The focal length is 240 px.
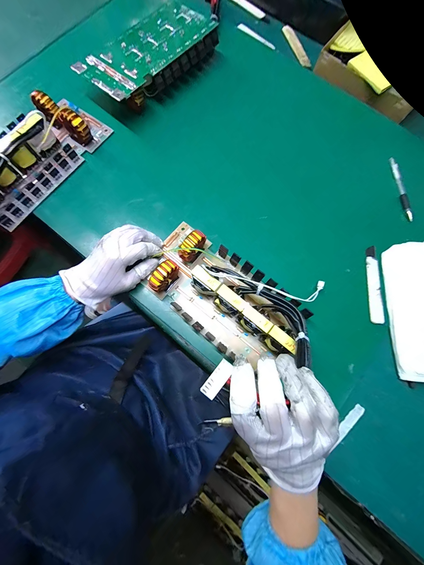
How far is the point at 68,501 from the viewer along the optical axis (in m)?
0.176

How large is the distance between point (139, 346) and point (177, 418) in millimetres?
150

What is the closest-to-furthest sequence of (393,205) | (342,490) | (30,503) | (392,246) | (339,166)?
(30,503) < (342,490) < (392,246) < (393,205) < (339,166)

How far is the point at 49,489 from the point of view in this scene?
0.173m

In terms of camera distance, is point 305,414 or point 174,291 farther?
point 174,291

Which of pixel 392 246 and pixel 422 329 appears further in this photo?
pixel 392 246

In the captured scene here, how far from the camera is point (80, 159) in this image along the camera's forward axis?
440mm

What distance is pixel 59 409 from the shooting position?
0.247m

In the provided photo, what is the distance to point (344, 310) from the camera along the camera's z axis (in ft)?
1.288

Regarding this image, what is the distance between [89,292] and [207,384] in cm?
23.4

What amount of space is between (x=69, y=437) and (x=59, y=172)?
423mm

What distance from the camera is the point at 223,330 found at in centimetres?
37.1

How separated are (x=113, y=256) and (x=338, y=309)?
36.5 cm

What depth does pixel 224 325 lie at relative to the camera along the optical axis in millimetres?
373

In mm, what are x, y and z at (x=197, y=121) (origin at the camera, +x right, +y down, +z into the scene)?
(-30, -324, 473)

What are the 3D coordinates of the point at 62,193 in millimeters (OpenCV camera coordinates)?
(-272, -162, 428)

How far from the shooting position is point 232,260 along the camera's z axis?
0.383m

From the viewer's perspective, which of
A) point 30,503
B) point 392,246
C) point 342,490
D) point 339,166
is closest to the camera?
point 30,503

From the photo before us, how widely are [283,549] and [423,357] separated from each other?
1.046 ft

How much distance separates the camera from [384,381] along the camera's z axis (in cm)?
37.2

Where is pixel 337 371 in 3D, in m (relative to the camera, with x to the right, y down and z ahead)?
(0.198, 0.140, 0.370)

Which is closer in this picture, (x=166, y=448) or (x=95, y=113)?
(x=166, y=448)

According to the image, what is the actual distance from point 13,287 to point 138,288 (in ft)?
0.554
